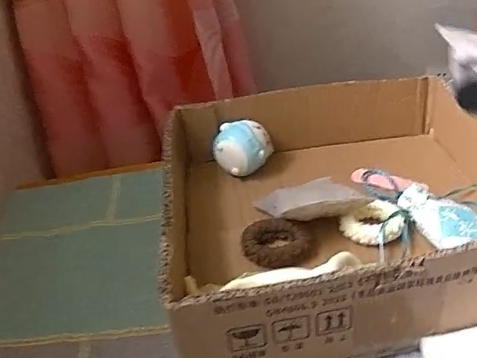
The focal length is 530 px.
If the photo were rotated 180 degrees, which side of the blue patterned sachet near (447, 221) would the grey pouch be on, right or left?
right

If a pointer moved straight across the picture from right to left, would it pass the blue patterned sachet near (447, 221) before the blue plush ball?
yes

